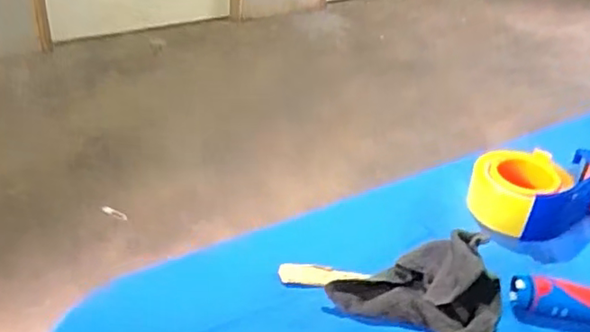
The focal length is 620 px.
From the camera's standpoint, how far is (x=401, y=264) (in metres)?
0.577

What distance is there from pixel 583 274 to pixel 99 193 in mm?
1279

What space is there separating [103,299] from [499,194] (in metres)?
0.407

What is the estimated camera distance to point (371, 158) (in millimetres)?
1950

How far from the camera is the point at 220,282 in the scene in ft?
1.804

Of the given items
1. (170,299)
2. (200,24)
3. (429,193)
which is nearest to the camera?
(170,299)

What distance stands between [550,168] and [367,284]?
10.51 inches

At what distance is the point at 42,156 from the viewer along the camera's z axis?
5.599 ft

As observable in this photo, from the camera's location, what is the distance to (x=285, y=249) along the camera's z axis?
596 mm

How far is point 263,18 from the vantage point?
2.873 m

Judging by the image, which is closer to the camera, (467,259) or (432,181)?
(467,259)

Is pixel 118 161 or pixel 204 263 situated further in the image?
pixel 118 161

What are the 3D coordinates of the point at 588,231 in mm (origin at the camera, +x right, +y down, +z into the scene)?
(320, 71, 668)

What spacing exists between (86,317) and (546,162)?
49.8cm

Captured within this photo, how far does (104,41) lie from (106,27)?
450 mm

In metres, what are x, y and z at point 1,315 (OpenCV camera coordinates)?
(-0.617, 0.314, 1.296)

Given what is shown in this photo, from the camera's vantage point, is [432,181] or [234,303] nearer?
[234,303]

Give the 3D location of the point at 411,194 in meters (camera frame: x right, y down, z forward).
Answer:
(0.125, 0.031, 0.665)

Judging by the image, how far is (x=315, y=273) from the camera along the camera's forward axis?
57.4 cm

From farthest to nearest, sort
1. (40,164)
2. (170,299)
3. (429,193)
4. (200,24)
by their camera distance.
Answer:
1. (200,24)
2. (40,164)
3. (429,193)
4. (170,299)

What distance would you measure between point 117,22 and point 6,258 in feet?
5.191

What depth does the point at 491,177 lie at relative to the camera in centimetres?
66.2

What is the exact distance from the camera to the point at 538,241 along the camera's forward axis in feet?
2.113
